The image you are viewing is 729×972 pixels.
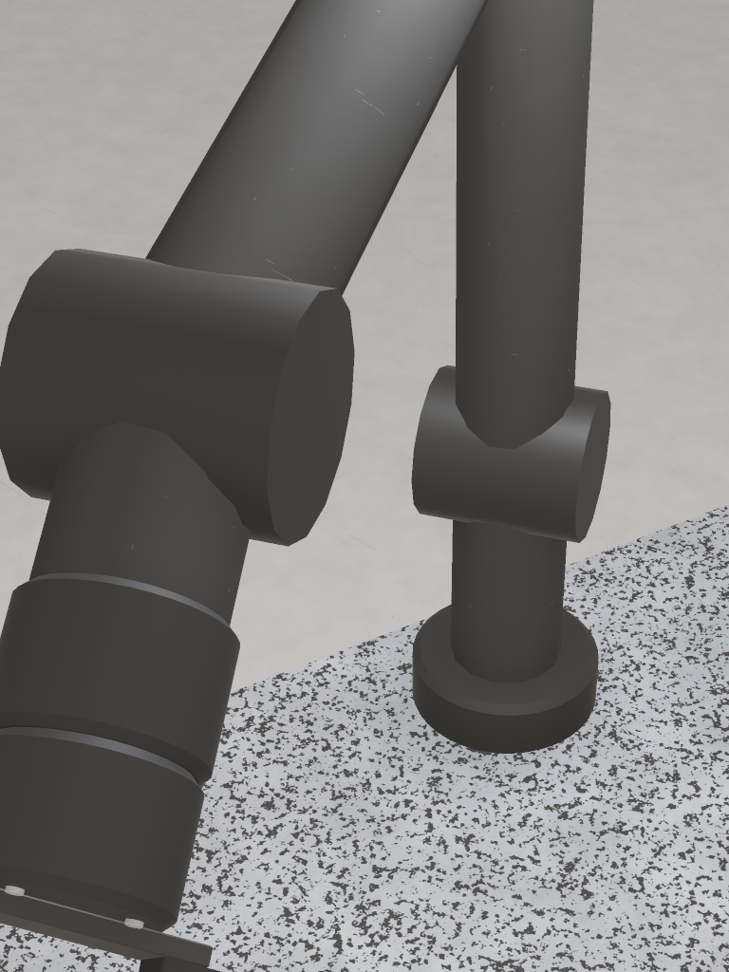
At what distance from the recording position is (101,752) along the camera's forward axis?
1.679 ft

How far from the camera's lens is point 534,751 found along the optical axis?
104.8cm

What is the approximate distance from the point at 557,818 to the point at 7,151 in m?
2.704

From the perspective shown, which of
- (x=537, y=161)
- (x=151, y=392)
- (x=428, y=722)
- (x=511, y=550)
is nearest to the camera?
(x=151, y=392)

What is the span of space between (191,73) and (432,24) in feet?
10.452

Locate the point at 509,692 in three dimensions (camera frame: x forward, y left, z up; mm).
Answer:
(1034, -76, -109)

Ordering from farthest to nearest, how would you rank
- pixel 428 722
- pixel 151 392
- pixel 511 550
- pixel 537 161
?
pixel 428 722 > pixel 511 550 > pixel 537 161 > pixel 151 392

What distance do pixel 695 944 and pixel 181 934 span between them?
0.246 m

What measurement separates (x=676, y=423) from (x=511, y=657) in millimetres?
1783

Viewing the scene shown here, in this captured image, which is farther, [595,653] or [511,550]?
[595,653]

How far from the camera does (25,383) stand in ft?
1.832

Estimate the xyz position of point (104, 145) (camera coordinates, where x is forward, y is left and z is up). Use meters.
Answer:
(3.509, 0.463, 0.607)

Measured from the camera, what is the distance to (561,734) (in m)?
1.045

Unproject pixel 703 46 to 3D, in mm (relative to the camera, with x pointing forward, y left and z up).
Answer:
(3826, -660, 854)

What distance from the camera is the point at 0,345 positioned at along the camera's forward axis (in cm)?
296.0

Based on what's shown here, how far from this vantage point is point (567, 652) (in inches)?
41.70

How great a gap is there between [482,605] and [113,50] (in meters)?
3.029

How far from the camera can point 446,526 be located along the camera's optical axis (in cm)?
257.9

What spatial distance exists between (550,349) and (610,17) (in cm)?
318.0

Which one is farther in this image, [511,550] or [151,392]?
[511,550]

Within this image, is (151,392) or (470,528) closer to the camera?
(151,392)

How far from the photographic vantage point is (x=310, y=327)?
55.8 centimetres

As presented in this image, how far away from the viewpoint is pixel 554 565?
1.007 meters
